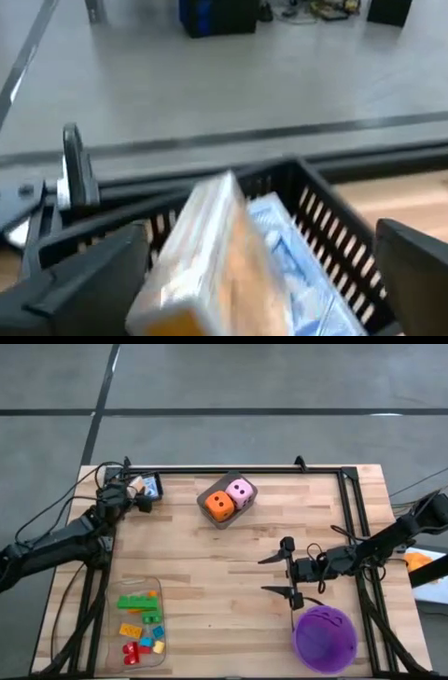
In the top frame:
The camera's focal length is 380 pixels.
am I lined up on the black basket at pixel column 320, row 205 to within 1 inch No.
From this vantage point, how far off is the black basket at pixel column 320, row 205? 8.9 inches.
